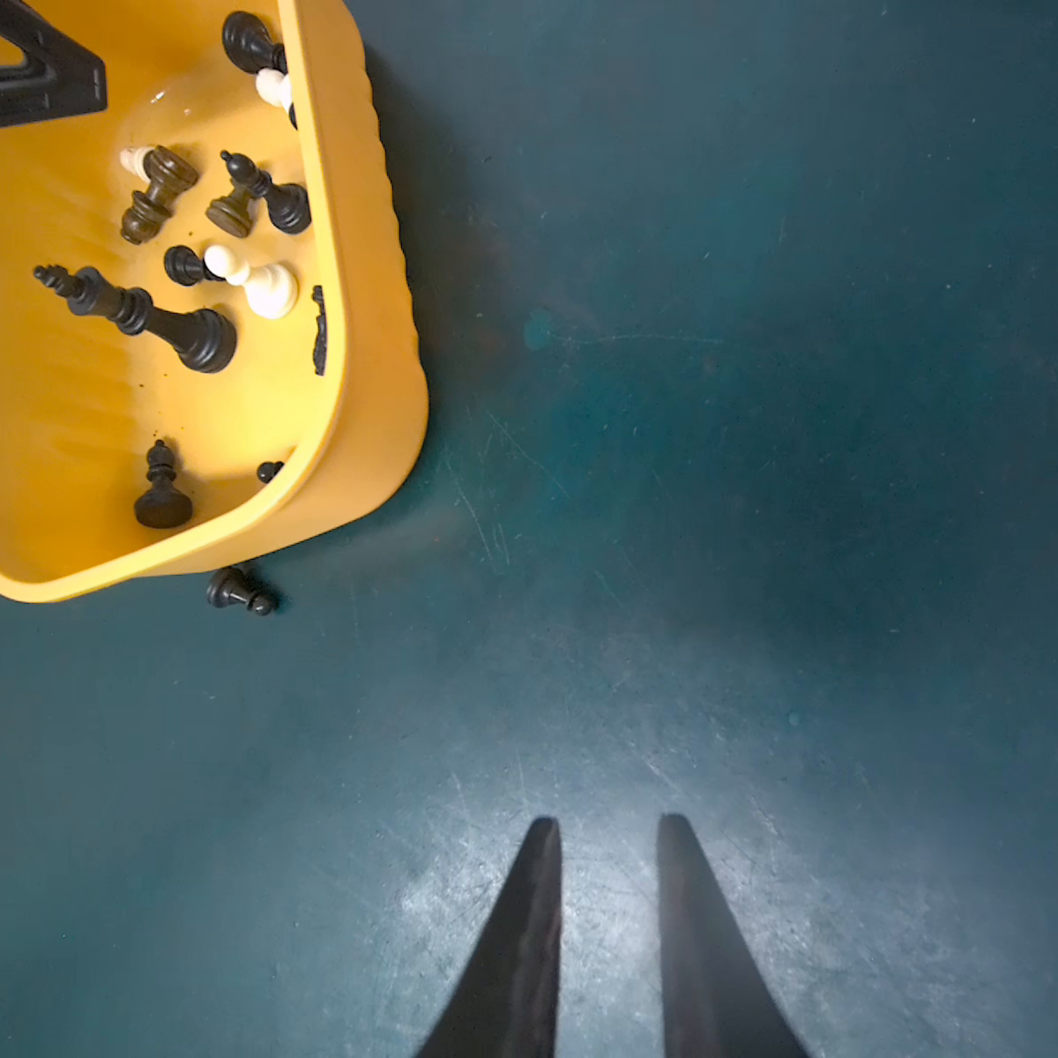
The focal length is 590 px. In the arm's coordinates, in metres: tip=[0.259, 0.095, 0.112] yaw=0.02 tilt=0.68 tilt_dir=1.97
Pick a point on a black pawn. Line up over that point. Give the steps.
Black pawn: at (229, 589)
Going straight down, the gripper lands at: (681, 739)
Gap right in the image: about -0.179 m
Gap up in the image: about 0.047 m
Image right, in the arm's axes = (cos(yaw), sin(yaw)) = (cos(0.02), sin(0.02)) = (1.000, 0.020)
Image up, in the arm's axes = (-sin(yaw), cos(yaw)) = (-0.020, 1.000)
Move = gap right * image right + gap up * image up = -0.179 * (1.000, 0.020) + 0.047 * (-0.020, 1.000) = (-0.180, 0.043) m
New position = tip + move = (0.259, 0.095) + (-0.180, 0.043) = (0.079, 0.138) m
Length of the move = sqrt((-0.180)^2 + 0.043^2) = 0.185 m
Already lined up (within 0.02 m)? 0.185 >= 0.02, so no
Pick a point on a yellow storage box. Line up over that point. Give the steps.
Yellow storage box: at (64, 394)
Going straight down, the gripper lands at: (681, 739)
Gap right in the image: about -0.245 m
Gap up in the image: about 0.120 m
Image right, in the arm's axes = (cos(yaw), sin(yaw)) = (cos(0.02), sin(0.02)) = (1.000, 0.020)
Image up, in the arm's axes = (-sin(yaw), cos(yaw)) = (-0.020, 1.000)
Move = gap right * image right + gap up * image up = -0.245 * (1.000, 0.020) + 0.120 * (-0.020, 1.000) = (-0.247, 0.115) m
New position = tip + move = (0.259, 0.095) + (-0.247, 0.115) = (0.012, 0.210) m
Length of the move = sqrt((-0.247)^2 + 0.115^2) = 0.272 m
Already lined up (within 0.02 m)? 0.272 >= 0.02, so no
